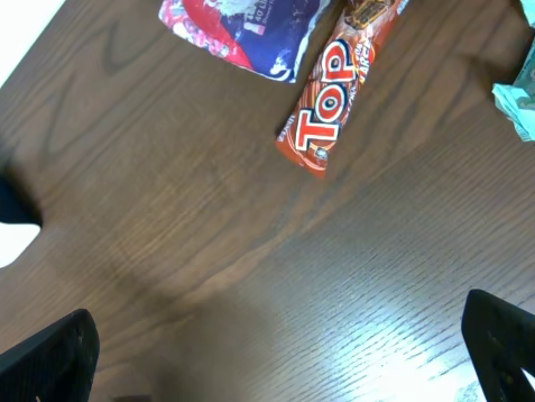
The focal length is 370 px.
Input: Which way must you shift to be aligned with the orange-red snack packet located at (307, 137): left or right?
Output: right
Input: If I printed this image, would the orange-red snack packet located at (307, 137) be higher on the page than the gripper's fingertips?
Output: yes
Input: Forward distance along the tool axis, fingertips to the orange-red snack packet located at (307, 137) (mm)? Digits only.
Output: 218
